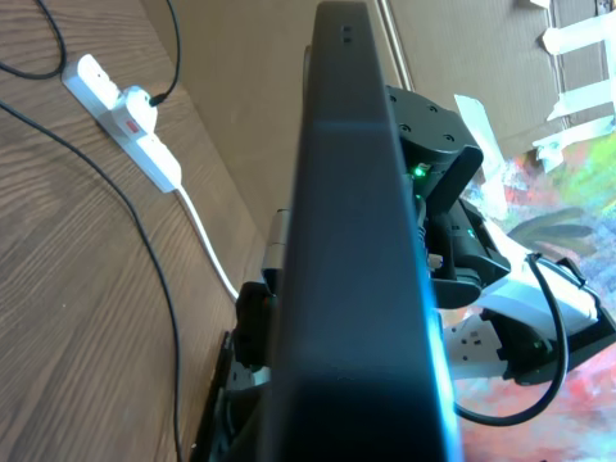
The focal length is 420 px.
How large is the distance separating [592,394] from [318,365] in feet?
5.39

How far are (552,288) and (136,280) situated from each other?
439 millimetres

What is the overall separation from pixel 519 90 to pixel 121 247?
2.835 feet

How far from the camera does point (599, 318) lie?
15.73 inches

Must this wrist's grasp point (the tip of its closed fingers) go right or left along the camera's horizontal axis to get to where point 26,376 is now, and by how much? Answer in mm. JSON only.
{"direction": "left", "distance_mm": 214}

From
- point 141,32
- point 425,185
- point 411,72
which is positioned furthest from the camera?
point 411,72

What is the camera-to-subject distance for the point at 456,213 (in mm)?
298

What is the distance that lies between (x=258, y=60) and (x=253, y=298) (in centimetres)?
75.5

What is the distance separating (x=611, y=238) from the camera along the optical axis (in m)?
1.07

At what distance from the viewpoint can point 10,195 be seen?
36.1 centimetres

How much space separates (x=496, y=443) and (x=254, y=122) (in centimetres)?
133.1

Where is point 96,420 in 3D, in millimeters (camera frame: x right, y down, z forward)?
(-184, 165, 363)

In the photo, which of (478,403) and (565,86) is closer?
(565,86)

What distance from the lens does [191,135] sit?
0.82 metres

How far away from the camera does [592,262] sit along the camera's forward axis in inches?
43.45

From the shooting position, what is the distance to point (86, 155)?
479mm

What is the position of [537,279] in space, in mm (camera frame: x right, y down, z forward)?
(198, 42, 356)

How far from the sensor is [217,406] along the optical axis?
20.37 inches

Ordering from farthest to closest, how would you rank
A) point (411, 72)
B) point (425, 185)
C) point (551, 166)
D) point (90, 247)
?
point (551, 166), point (411, 72), point (90, 247), point (425, 185)

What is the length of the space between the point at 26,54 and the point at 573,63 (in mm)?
985

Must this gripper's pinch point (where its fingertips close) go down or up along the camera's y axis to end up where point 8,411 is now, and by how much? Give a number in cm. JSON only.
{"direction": "down", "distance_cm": 9.3}

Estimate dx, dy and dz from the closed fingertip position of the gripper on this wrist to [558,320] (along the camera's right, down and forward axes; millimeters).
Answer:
(231, 48, 283)

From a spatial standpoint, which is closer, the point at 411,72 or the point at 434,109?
the point at 434,109

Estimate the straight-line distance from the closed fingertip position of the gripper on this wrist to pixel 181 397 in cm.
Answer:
45.3

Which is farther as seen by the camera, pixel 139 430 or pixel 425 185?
pixel 139 430

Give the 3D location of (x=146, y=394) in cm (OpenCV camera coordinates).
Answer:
(-16.8, 17.1, 43.4)

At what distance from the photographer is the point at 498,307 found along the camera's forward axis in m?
0.37
